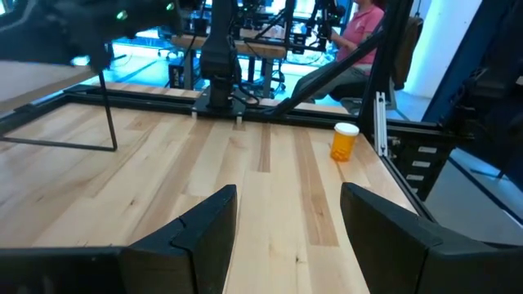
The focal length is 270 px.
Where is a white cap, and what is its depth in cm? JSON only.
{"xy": [344, 127], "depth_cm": 51.4}
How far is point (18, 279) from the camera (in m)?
0.037
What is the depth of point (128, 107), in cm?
64.4
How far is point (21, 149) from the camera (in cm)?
44.6
